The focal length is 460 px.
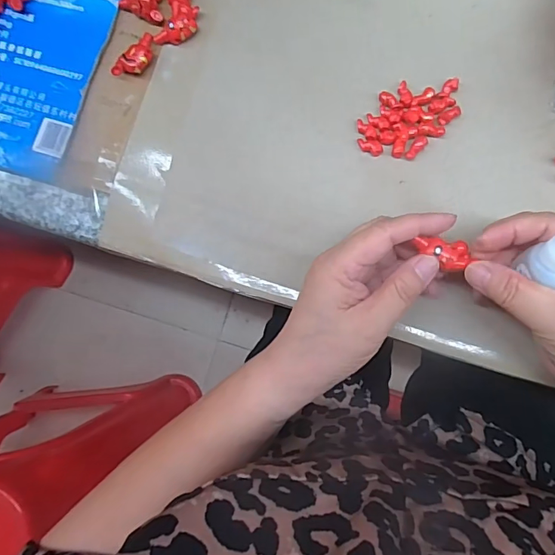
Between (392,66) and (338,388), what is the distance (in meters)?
0.268

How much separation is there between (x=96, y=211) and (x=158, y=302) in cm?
78.1

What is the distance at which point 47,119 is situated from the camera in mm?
347

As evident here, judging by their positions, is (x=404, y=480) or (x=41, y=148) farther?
(x=41, y=148)

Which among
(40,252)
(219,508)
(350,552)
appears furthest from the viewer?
(40,252)

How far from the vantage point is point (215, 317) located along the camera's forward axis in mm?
1107

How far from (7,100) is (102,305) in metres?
0.845

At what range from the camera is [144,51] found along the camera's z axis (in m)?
0.334

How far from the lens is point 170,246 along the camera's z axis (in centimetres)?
33.1

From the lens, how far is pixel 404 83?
12.07 inches

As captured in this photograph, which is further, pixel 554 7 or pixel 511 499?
pixel 554 7

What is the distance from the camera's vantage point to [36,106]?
351mm

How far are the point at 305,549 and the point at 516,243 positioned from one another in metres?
0.185

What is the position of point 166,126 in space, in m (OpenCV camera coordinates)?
(-0.079, -0.111, 0.337)

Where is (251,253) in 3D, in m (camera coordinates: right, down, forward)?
(-0.017, -0.018, 0.324)

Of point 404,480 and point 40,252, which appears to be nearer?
point 404,480

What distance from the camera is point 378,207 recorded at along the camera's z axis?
0.310 meters

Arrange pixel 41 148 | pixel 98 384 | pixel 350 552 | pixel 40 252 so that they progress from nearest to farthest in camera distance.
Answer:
pixel 350 552
pixel 41 148
pixel 40 252
pixel 98 384

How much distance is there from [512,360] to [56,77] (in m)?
0.382

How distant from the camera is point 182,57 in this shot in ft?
1.111

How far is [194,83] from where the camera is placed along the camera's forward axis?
33.5 cm

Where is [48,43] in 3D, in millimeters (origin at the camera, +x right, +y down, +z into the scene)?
(-173, -180, 357)

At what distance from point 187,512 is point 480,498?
13.3cm
